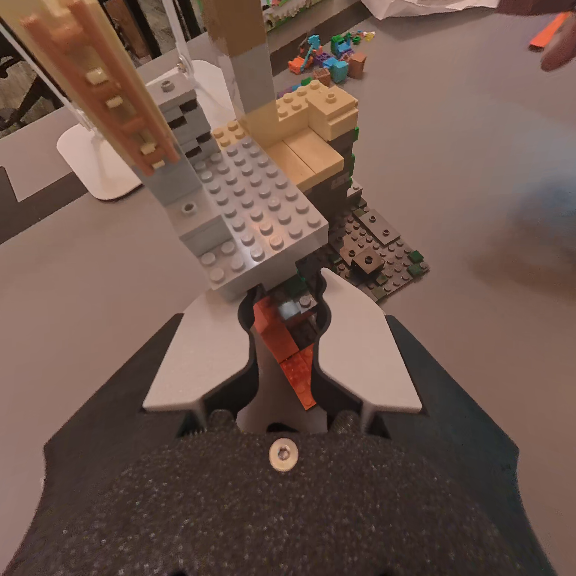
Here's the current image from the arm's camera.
the point at (249, 213) range from camera	9.6 cm
camera depth of the point at (465, 88)	25.4 cm
line length the point at (324, 71) to the point at (42, 261)	35.1 cm
3D dist the point at (20, 257) to the point at (465, 88)	48.1 cm
deeper object, the point at (42, 261) vs the point at (488, 233)	the point at (42, 261)
